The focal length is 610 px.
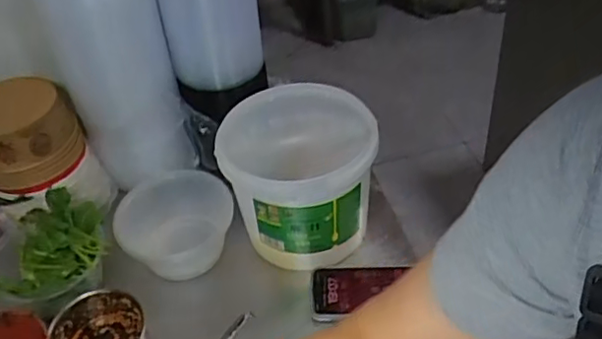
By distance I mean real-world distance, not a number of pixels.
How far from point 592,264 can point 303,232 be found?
0.553 m

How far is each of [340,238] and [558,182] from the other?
1.888 feet

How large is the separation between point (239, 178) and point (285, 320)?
20.6cm

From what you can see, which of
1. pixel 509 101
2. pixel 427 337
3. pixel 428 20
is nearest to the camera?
pixel 427 337

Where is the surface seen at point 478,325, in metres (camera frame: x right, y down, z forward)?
(0.097, 0.085, 0.330)

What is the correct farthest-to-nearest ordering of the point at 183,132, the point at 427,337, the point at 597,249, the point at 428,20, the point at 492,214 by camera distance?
the point at 428,20, the point at 183,132, the point at 427,337, the point at 492,214, the point at 597,249

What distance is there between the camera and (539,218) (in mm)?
286

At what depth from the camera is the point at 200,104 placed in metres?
0.982

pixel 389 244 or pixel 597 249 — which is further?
pixel 389 244

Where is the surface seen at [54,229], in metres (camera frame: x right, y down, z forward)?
(-0.352, 0.085, 0.869)

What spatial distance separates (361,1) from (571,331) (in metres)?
2.401

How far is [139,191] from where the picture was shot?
91.4 centimetres

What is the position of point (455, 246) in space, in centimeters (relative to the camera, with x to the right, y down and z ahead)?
(8.7, 4.4, 34.3)

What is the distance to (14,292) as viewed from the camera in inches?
32.35

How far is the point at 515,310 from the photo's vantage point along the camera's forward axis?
1.045 feet

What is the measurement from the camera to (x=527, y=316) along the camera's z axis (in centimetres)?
31.7

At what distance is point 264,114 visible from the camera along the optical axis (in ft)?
2.879

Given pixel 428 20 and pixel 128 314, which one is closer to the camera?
pixel 128 314

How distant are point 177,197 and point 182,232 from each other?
5.3 cm

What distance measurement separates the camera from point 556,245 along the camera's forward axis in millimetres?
281

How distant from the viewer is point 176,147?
1049 mm

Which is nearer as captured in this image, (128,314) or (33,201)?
(128,314)

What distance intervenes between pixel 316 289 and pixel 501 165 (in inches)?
21.56
